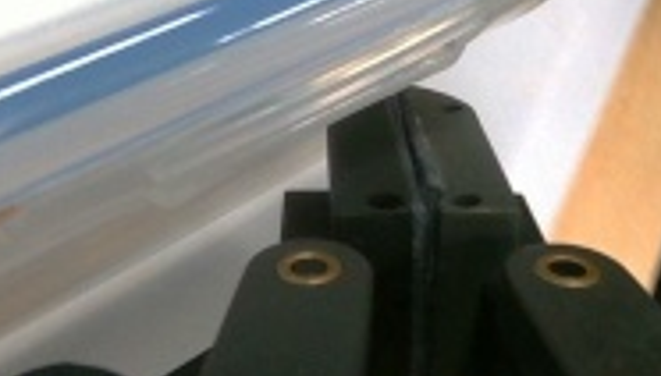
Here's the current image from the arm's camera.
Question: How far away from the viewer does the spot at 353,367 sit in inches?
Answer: 2.6

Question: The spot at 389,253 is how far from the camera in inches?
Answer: 3.5

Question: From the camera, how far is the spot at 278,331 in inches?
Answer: 2.8

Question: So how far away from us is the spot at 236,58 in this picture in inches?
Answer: 3.6

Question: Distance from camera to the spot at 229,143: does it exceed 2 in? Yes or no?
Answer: yes

